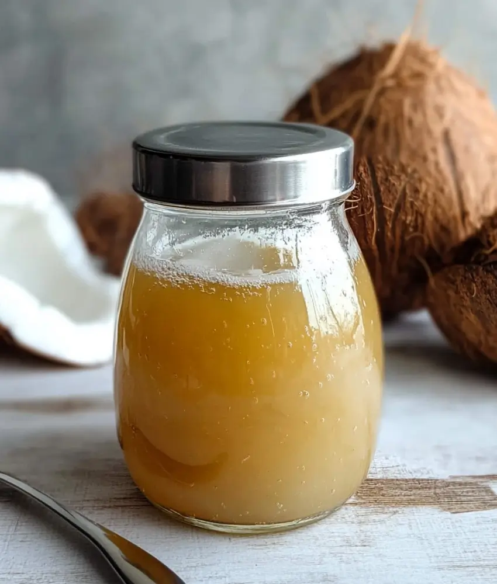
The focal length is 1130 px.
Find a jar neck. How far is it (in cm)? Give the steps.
Pixel: (247, 210)
Edges: (145, 210), (342, 210)
Size in pixels = 342 − 145 = 197 px
Physical size ≈ 5.5 cm
Depth = focal length × physical size / size in pixels = 1130 × 5.5 / 197 = 31.5 cm
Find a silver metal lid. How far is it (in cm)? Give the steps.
Pixel: (243, 164)
Edges: (134, 164), (352, 162)
Size in pixels = √((352 − 134)² + (164 − 162)²) = 218 px
Physical size ≈ 6.1 cm
Depth = focal length × physical size / size in pixels = 1130 × 6.1 / 218 = 31.6 cm
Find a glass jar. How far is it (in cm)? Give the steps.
Pixel: (246, 327)
Edges: (243, 123), (252, 532)
Size in pixels = √((252 − 243)² + (532 − 123)²) = 409 px
Physical size ≈ 11.7 cm
Depth = focal length × physical size / size in pixels = 1130 × 11.7 / 409 = 32.3 cm
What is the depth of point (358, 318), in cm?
33.2
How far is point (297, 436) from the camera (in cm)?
32.2
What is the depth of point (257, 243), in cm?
32.1
